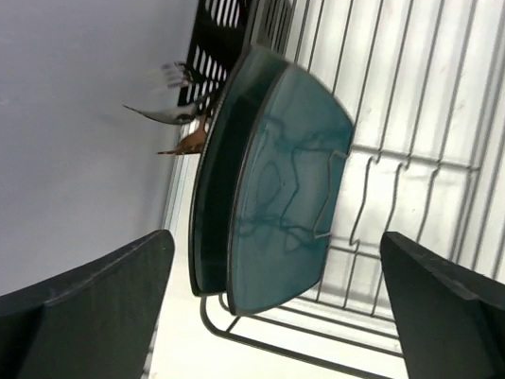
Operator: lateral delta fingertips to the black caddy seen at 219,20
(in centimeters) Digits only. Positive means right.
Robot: -5.5
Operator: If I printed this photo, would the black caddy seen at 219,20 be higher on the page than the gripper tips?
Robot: yes
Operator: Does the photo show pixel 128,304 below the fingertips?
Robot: yes
